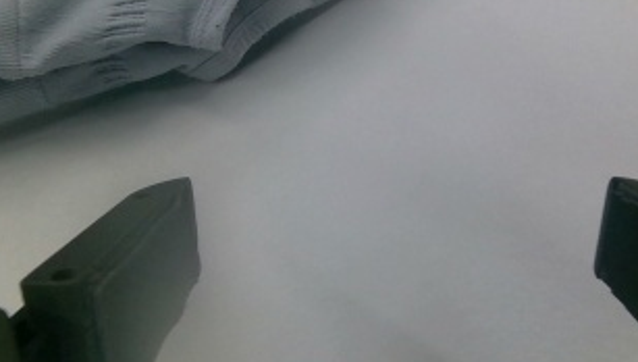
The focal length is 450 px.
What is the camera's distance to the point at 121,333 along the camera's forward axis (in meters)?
0.067

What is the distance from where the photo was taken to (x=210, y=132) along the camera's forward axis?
22.6 centimetres

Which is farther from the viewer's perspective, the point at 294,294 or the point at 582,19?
the point at 582,19

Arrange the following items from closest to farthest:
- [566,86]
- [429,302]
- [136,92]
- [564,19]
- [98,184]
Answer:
[429,302]
[98,184]
[566,86]
[136,92]
[564,19]

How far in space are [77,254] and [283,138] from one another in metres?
0.154

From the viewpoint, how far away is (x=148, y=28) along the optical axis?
0.676ft

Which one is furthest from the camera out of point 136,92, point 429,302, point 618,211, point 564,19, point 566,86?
point 564,19

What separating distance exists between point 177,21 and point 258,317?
0.138 m

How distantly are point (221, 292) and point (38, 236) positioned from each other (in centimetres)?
8.4

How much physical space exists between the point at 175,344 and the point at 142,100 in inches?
5.55

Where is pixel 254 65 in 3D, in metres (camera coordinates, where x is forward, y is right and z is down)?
(0.262, -0.037, -0.066)

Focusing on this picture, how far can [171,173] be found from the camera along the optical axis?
20.9cm

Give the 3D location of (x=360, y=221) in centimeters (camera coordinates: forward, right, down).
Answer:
(18.3, 1.7, 1.6)

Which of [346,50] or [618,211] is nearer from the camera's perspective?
[618,211]

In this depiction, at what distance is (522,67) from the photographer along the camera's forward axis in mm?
244

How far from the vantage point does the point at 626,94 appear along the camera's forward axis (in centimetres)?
22.2

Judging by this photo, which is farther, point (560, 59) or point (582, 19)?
point (582, 19)

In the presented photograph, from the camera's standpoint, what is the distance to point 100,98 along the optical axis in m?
0.250

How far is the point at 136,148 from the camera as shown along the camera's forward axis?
22.2cm

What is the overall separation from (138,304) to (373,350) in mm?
96

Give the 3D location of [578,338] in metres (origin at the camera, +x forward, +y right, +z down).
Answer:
(0.144, 0.086, 0.052)

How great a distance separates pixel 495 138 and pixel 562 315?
0.290 feet

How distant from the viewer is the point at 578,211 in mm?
177
